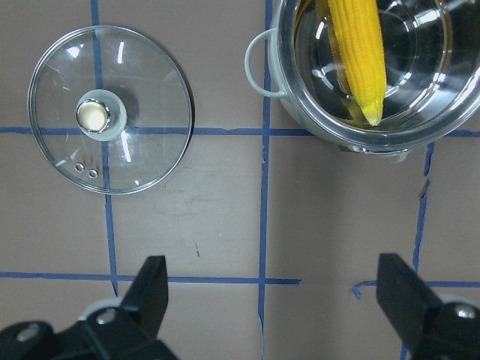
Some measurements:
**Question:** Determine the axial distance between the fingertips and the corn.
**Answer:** About 27 cm

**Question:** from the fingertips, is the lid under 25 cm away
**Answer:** Nope

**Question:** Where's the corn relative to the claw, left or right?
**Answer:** Right

